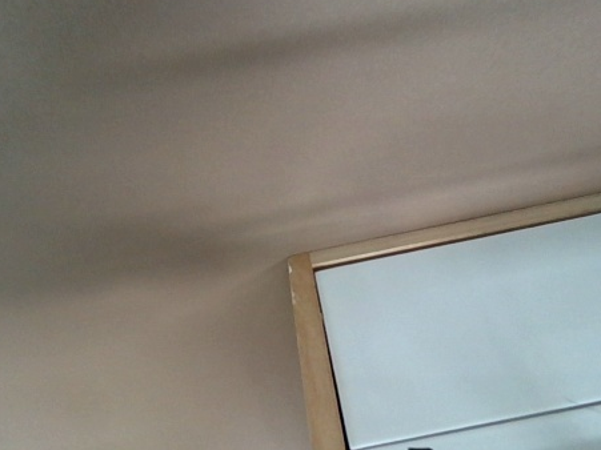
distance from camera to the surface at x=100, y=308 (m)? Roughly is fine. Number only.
0.27
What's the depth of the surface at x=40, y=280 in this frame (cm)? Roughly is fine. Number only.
26
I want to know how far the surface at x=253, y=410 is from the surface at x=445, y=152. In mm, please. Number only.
210
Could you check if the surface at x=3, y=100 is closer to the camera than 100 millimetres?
No
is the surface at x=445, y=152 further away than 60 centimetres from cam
No
